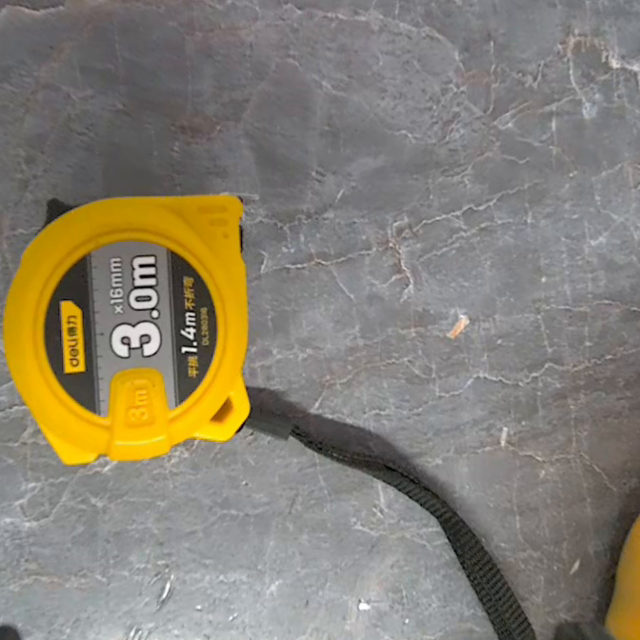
What depth would a depth sensor at the camera report for the glossy yellow tape measure at [126, 313] (millimeters)? Roughly is fine.
Answer:
151
Tell me if the glossy yellow tape measure at [126, 313] would slide into a 100 millimeters opening without touching the sides. (Y/N)
Answer:
Y
